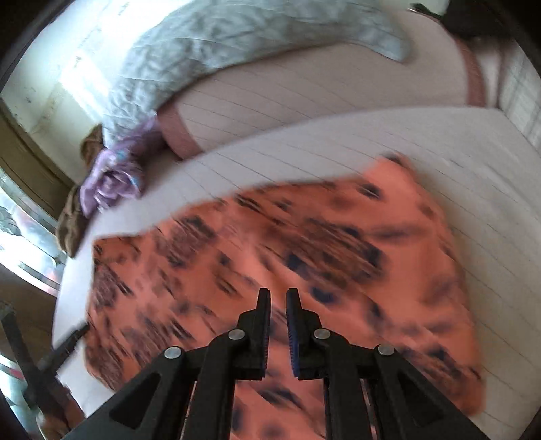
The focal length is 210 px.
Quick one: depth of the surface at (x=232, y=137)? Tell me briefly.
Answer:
43.4 cm, roughly.
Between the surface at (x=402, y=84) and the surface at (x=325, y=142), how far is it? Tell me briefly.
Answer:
Around 26.7 cm.
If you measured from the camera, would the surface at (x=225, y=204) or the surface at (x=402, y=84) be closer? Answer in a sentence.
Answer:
It's the surface at (x=225, y=204).
